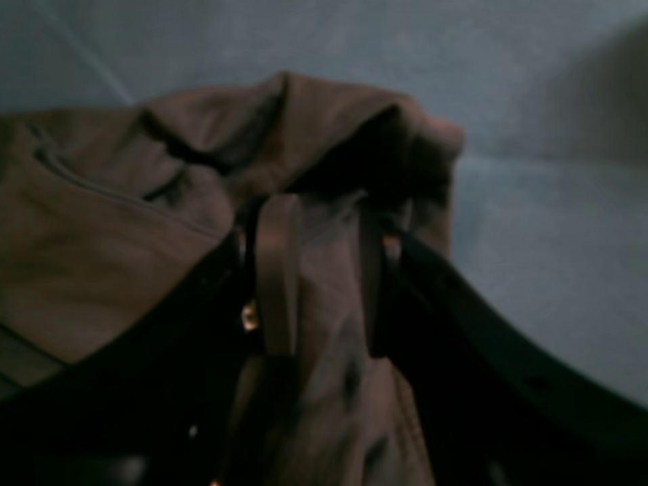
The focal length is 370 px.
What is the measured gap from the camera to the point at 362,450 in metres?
0.14

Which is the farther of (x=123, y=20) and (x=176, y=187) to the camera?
(x=123, y=20)

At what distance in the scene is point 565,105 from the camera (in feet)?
0.53

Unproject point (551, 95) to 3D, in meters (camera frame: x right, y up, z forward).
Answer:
(0.101, 0.065, 0.163)

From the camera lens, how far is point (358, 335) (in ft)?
0.46

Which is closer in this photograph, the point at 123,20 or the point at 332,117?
the point at 332,117

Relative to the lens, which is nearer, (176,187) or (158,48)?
(176,187)

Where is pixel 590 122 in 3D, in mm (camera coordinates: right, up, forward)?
(116, 53, 161)

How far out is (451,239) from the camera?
166 mm

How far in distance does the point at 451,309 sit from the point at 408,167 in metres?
0.08

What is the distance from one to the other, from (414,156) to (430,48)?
0.07m

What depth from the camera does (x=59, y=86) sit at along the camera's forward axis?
0.20m

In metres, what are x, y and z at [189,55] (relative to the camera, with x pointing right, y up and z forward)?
(-0.068, 0.095, 0.187)

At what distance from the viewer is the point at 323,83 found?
13.5 cm

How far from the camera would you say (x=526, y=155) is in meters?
0.16

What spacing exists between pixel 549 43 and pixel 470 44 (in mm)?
34

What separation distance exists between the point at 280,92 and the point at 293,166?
2.7 centimetres

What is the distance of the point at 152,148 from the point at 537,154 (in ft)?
0.52

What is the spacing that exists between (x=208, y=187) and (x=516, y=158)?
0.13m

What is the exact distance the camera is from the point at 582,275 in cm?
15.9

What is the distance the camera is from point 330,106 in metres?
0.13
